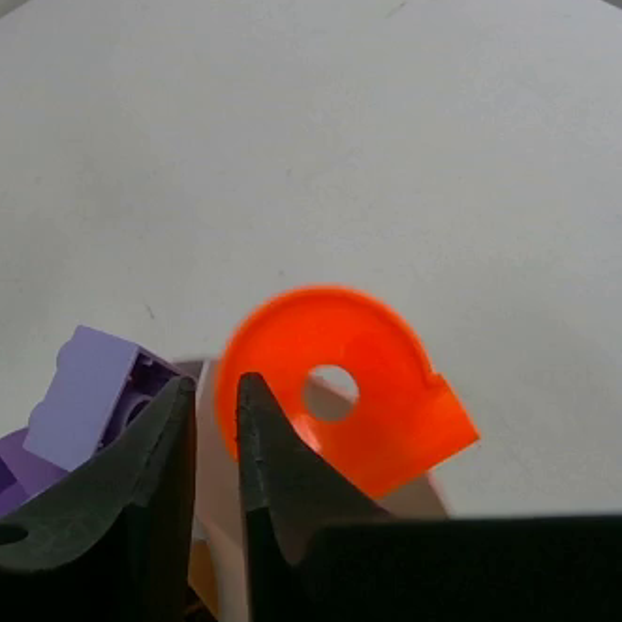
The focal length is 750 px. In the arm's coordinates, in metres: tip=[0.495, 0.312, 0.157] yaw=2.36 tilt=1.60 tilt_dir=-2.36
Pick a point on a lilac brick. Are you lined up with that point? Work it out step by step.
Lilac brick: pixel (100, 395)
Going straight down, the gripper lands at: (352, 602)
Offset right in the image ≈ -0.030 m
Offset up in the image ≈ 0.009 m
Image right, in the arm's axes = (cos(yaw), sin(yaw)) = (cos(2.36), sin(2.36)) = (-0.710, 0.704)
Image up, in the arm's axes = (-sin(yaw), cos(yaw)) = (-0.704, -0.710)
Move = offset right × image right + offset up × image up = -0.030 × (-0.710, 0.704) + 0.009 × (-0.704, -0.710) = (0.015, -0.028) m
Goal = tip + move = (0.495, 0.312) + (0.015, -0.028) = (0.510, 0.284) m
Distance to move = √(0.015² + (-0.028)²) = 0.032 m
Lined up (within 0.02 m)? 0.032 ≥ 0.02, so no
